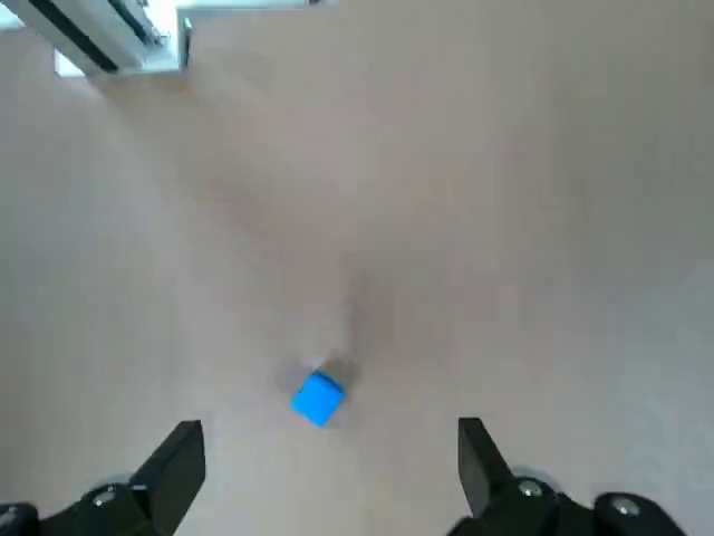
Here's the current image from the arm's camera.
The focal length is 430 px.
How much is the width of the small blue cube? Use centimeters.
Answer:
The small blue cube has a width of 2.1 centimetres.
